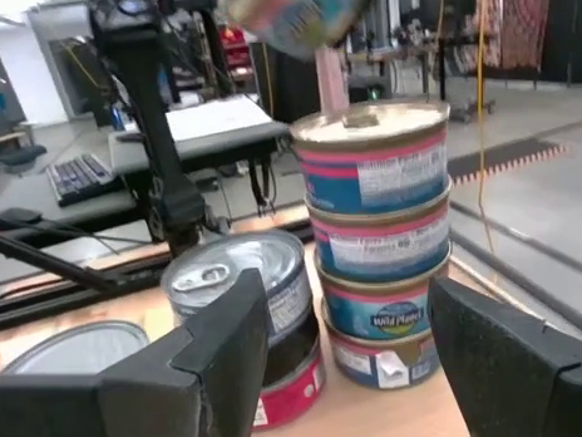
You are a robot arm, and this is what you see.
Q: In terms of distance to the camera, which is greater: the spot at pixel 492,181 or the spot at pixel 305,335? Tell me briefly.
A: The spot at pixel 492,181 is the farther one.
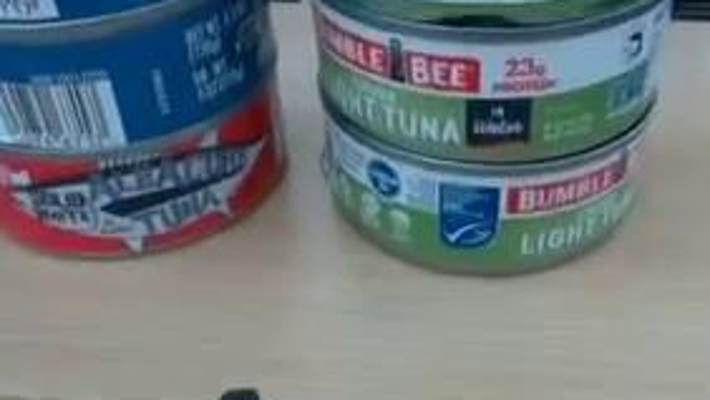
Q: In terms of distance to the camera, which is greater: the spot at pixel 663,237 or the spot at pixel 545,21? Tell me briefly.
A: The spot at pixel 663,237 is the farther one.
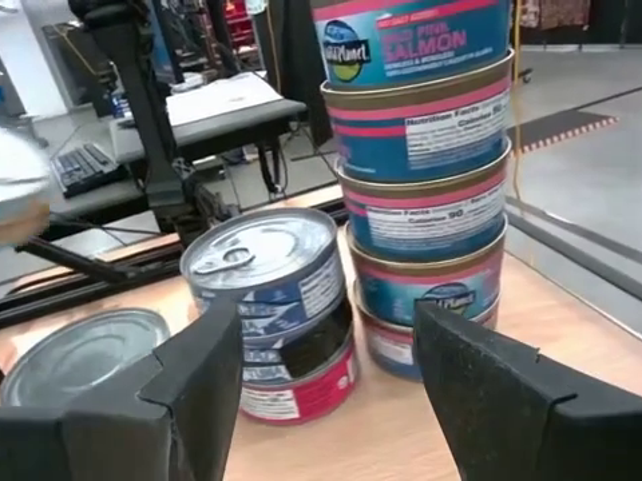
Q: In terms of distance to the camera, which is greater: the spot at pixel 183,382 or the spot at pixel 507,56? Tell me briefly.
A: The spot at pixel 507,56 is the farther one.
